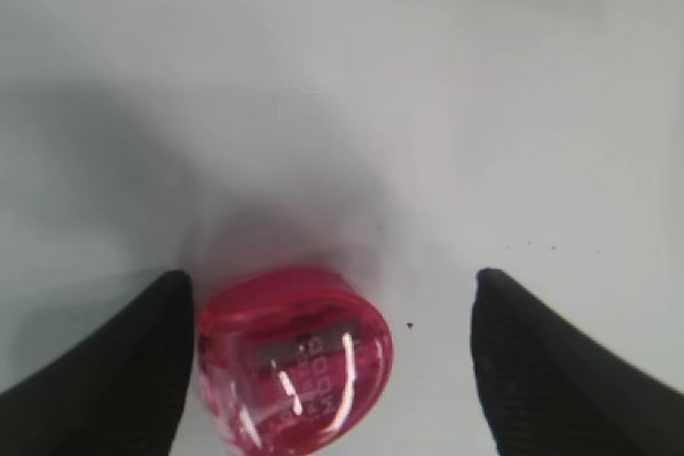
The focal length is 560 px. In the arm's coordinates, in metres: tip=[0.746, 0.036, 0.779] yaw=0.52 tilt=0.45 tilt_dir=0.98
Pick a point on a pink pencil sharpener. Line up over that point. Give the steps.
Pink pencil sharpener: at (295, 359)
Going straight down, the gripper lands at: (332, 311)
Gap right in the picture: about -0.009 m
Gap up in the picture: about -0.008 m
Picture right, in the arm's axes = (cos(yaw), sin(yaw)) = (cos(0.52), sin(0.52)) = (0.868, 0.497)
Picture up, in the arm's axes = (-sin(yaw), cos(yaw)) = (-0.497, 0.868)
Move = gap right * picture right + gap up * picture up = -0.009 * (0.868, 0.497) + (-0.008) * (-0.497, 0.868) = (-0.004, -0.011) m
New position = tip + move = (0.746, 0.036) + (-0.004, -0.011) = (0.742, 0.025) m
Distance to move = sqrt((-0.004)^2 + (-0.011)^2) = 0.012 m
Lined up before the move (within 0.02 m)? 0.012 < 0.02, so yes
